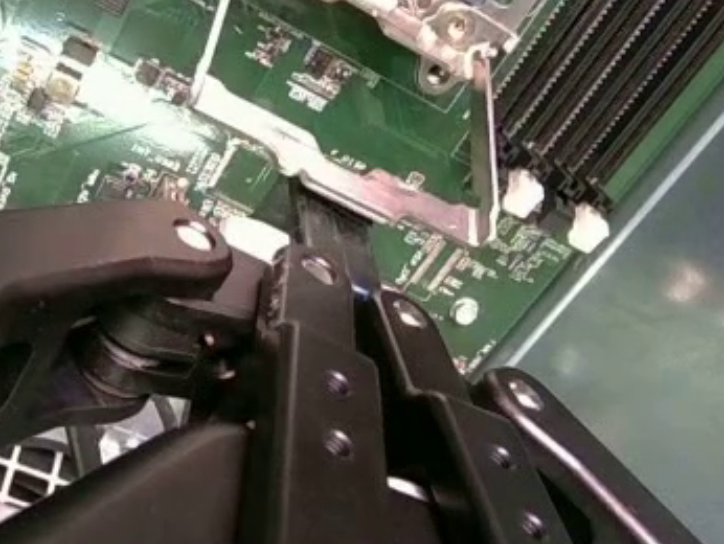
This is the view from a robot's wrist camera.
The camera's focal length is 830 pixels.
(1) Which one is farther, camera-wise: the point at (296, 168) or the point at (398, 86)?
Solution: The point at (398, 86)
